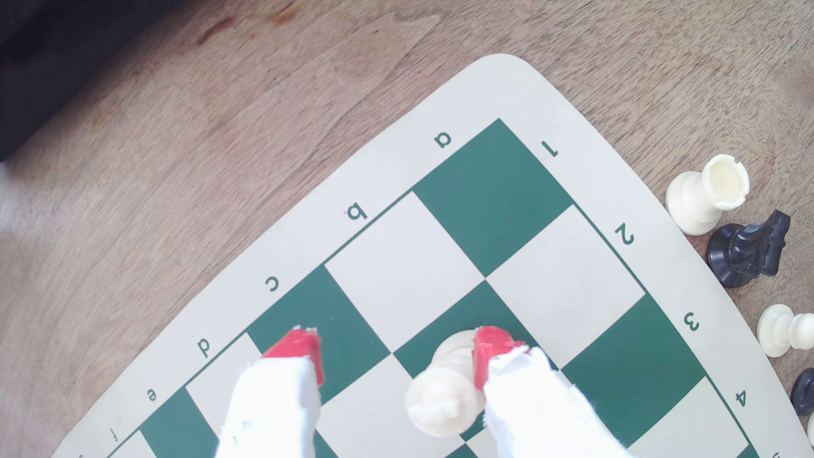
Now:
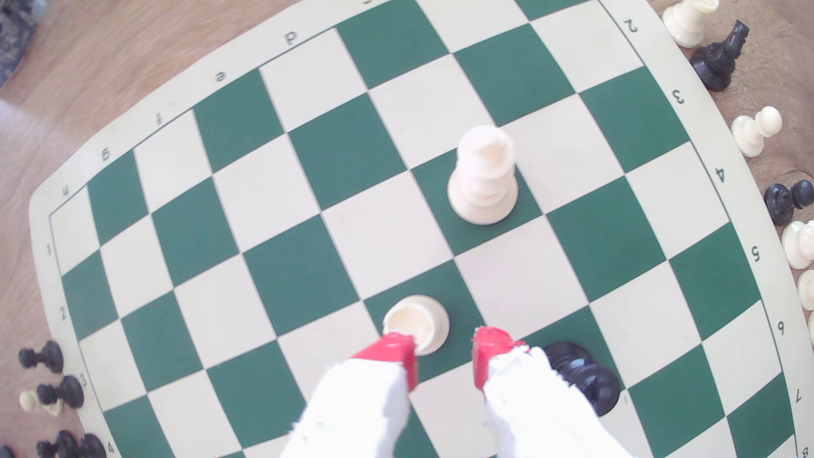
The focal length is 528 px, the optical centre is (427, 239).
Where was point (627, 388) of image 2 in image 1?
out of view
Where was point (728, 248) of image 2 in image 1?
out of view
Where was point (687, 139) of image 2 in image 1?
[701, 375]
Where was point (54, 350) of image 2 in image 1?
out of view
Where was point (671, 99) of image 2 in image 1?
[680, 329]
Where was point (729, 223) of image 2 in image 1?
[748, 446]
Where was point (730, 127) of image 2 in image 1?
[755, 328]
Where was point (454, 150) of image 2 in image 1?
out of view
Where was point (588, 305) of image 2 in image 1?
out of view
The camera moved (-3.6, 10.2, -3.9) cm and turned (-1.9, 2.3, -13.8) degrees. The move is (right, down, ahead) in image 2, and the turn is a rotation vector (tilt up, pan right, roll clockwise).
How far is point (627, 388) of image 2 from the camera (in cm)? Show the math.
In image 1: out of view, so can't triangulate
Estimated depth ≈ 17.8 cm
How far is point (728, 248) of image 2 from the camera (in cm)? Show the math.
In image 1: out of view, so can't triangulate
Estimated depth ≈ 18.2 cm
